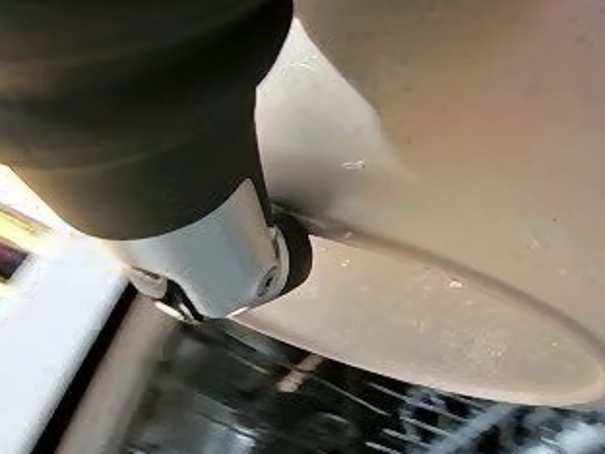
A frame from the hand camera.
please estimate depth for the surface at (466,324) 0.167 metres
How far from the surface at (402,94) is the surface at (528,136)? 0.022 metres
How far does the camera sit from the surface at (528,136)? 0.098 metres
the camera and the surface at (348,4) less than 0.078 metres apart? Nope
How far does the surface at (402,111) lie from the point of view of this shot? 0.101 metres
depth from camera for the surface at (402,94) 0.100 metres
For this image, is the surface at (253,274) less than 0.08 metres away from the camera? Nope
